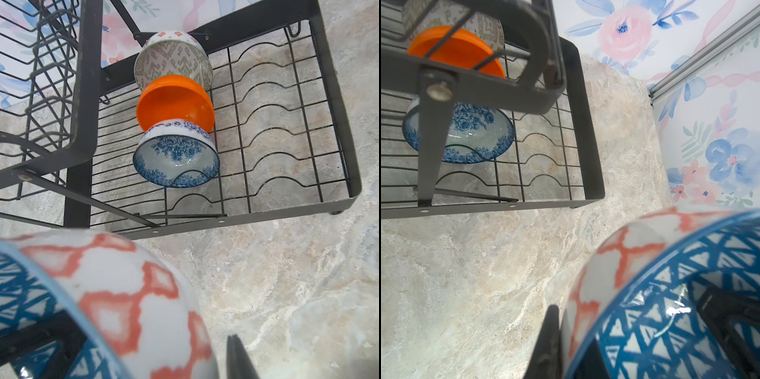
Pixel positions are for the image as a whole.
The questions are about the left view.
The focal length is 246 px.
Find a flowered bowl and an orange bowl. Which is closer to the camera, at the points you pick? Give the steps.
Flowered bowl: at (175, 156), depth ≈ 38.3 cm
Orange bowl: at (175, 100), depth ≈ 33.2 cm
Depths: 33.2 < 38.3
Closer to the camera: orange bowl
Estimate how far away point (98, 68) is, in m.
0.177
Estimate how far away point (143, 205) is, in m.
0.422
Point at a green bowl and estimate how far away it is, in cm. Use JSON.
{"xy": [171, 57], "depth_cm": 33.0}
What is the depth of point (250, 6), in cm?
35.2
